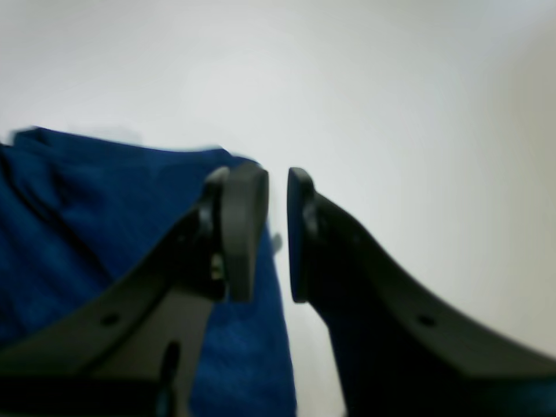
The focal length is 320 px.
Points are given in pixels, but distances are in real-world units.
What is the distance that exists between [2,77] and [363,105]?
0.724 feet

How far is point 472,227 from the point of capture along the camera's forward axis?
0.23m

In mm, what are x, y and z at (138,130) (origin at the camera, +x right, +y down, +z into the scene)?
(-86, -48, 197)

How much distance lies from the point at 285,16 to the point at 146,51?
9.2 cm

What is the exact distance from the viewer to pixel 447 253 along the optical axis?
0.23 meters

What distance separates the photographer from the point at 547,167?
0.790ft

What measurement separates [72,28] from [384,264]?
224 millimetres

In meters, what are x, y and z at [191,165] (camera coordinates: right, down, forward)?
(-0.053, -0.026, 0.195)

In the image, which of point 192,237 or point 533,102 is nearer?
point 192,237

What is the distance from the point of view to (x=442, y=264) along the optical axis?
230mm

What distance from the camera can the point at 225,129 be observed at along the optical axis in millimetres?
204

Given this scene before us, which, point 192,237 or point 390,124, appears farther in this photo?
point 390,124

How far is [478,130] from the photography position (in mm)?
230

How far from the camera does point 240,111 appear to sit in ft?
0.67

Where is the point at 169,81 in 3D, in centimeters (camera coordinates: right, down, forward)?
(-6.7, -7.9, 19.9)

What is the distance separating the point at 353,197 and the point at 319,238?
0.14 m

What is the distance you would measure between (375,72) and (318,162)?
7.5 centimetres

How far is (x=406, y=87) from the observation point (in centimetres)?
22.1

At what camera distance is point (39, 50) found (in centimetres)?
18.8

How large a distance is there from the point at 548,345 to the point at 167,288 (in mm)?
313

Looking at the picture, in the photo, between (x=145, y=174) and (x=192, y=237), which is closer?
(x=192, y=237)
